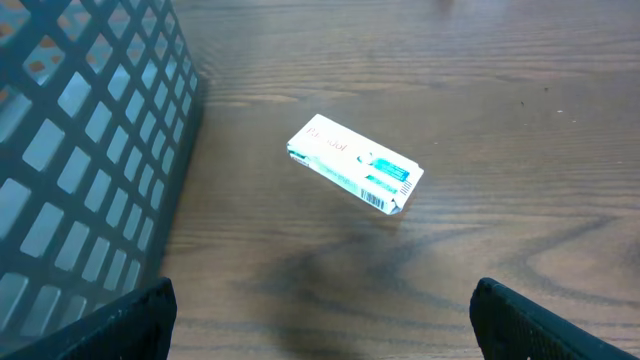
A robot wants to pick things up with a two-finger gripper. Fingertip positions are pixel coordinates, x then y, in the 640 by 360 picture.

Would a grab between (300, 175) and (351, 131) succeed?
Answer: Yes

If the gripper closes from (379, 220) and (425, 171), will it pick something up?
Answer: No

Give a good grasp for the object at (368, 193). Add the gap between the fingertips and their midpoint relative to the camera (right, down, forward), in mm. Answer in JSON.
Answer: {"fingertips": [[331, 200], [376, 139]], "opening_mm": 86, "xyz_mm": [32, -13, 330]}

